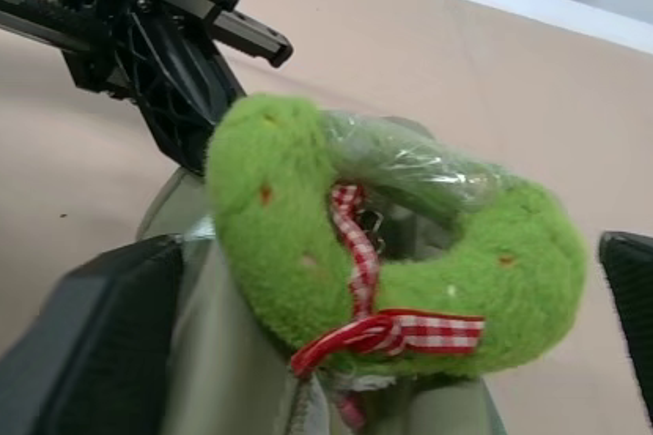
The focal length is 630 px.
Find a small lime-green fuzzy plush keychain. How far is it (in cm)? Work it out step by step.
Pixel: (504, 287)
Opposite edges: (213, 214), (578, 305)
Apparent size = sqrt((578 - 213)**2 + (305 - 214)**2) = 376 px
Actual size ~ 6.2 cm
Distance = focal length * actual size / apparent size = 630 * 6.2 / 376 = 10.4 cm
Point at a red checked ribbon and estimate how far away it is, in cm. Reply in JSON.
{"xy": [395, 330], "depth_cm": 9.5}
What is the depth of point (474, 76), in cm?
54.4
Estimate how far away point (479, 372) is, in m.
0.10
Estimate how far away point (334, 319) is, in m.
0.10
